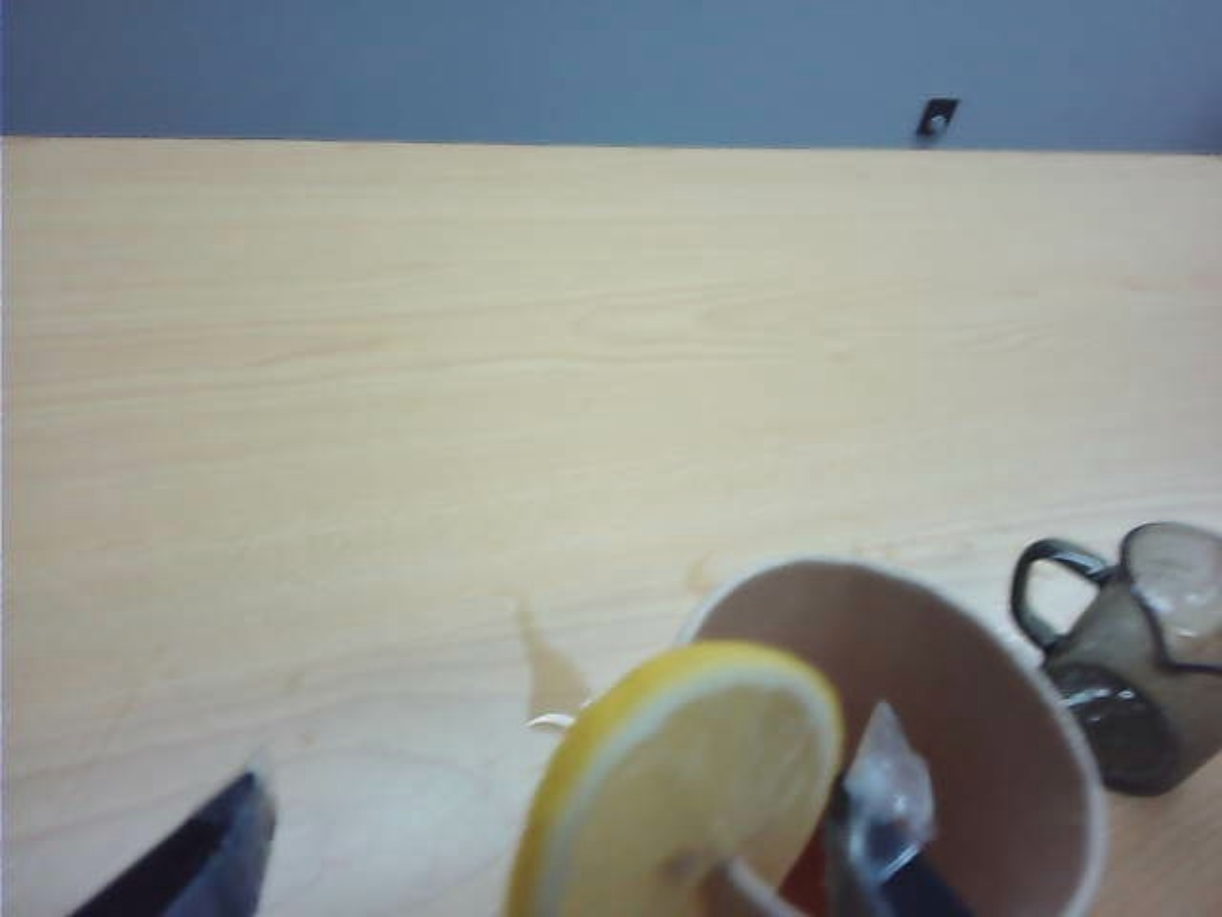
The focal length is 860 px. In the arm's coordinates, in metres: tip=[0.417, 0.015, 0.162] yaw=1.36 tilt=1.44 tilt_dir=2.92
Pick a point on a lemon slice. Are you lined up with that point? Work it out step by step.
Lemon slice: at (678, 784)
Going straight down, the gripper lands at: (533, 893)
Error right in the image ≈ 0.017 m
Error up in the image ≈ 0.014 m
Image right, in the arm's axes = (cos(yaw), sin(yaw)) = (cos(1.36), sin(1.36)) = (0.209, 0.978)
Image up, in the arm's axes = (-sin(yaw), cos(yaw)) = (-0.978, 0.209)
Move = error right × image right + error up × image up = 0.017 × (0.209, 0.978) + 0.014 × (-0.978, 0.209) = (-0.010, 0.020) m
Target = tip + move = (0.417, 0.015) + (-0.010, 0.020) = (0.407, 0.035) m
Length of the move = √((-0.010)² + 0.020²) = 0.022 m
Lined up (within 0.02 m)? 0.022 ≥ 0.02, so no
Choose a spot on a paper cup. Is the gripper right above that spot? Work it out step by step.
Paper cup: at (993, 747)
Going straight down, the gripper lands at: (533, 893)
Error right in the image ≈ 0.083 m
Error up in the image ≈ 0.046 m
Image right, in the arm's axes = (cos(yaw), sin(yaw)) = (cos(1.36), sin(1.36)) = (0.209, 0.978)
Image up, in the arm's axes = (-sin(yaw), cos(yaw)) = (-0.978, 0.209)
Move = error right × image right + error up × image up = 0.083 × (0.209, 0.978) + 0.046 × (-0.978, 0.209) = (-0.028, 0.091) m
Target = tip + move = (0.417, 0.015) + (-0.028, 0.091) = (0.389, 0.106) m
Length of the move = √((-0.028)² + 0.091²) = 0.095 m
Lined up (within 0.02 m)? 0.095 ≥ 0.02, so no
